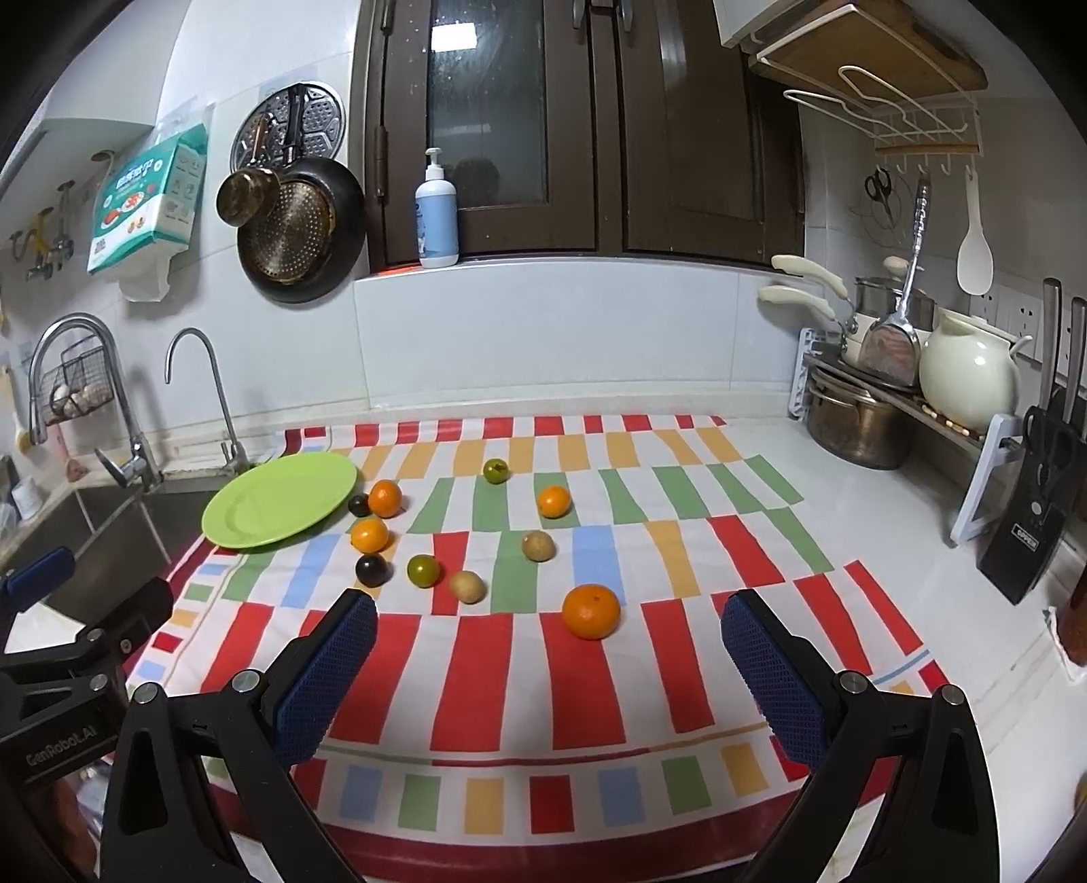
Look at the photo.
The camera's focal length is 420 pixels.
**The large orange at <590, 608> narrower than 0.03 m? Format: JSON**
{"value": false}

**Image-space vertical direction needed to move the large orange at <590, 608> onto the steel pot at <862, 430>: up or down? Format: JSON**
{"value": "up"}

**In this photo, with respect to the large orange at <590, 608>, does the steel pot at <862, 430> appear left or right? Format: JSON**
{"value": "right"}

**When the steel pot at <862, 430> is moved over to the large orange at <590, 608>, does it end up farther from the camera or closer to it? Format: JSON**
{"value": "closer"}

